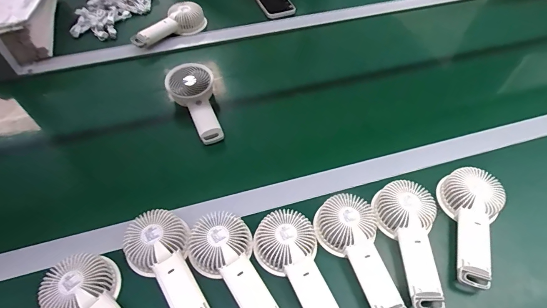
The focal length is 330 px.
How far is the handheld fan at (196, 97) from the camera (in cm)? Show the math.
Edge pixels: (191, 62), (205, 145)
Real span ≈ 15.8 cm
Apparent span = √((205 - 191)² + (145 - 62)²) = 84 px
Depth = focal length · real span / apparent span = 330 · 15.8 / 84 = 62.1 cm
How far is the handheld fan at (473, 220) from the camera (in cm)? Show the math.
Edge pixels: (480, 168), (459, 281)
Real span ≈ 16.3 cm
Apparent span = √((480 - 459)² + (281 - 168)²) = 115 px
Depth = focal length · real span / apparent span = 330 · 16.3 / 115 = 46.8 cm
